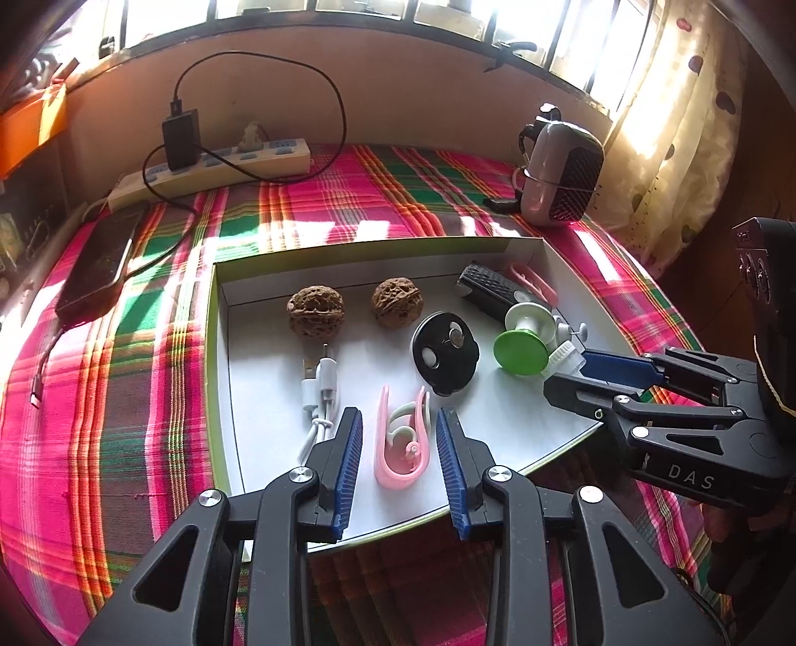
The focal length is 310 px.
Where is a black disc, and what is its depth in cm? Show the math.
Location: (445, 353)
Edge pixels: (426, 317), (463, 387)
Apparent size = √((463 − 426)² + (387 − 317)²) = 79 px
True size ≈ 4.1 cm
Distance from the camera = focal length × true size ÷ apparent size = 310 × 4.1 ÷ 79 = 16.1 cm
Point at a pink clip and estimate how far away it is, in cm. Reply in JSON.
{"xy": [403, 438], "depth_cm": 12.5}
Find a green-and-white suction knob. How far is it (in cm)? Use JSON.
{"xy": [523, 342], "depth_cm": 15.7}
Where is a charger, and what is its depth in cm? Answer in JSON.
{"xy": [181, 141], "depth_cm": 22.4}
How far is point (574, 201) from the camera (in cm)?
29.2
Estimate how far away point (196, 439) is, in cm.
12.0
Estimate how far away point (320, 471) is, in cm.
7.9
